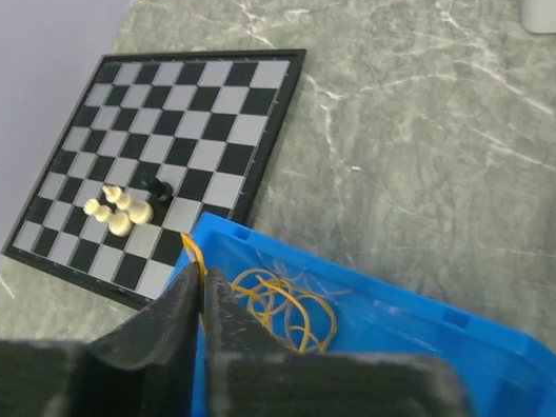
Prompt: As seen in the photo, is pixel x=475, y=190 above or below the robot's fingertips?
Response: above

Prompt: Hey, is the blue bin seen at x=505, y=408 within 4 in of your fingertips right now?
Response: no

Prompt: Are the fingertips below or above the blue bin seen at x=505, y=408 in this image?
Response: above

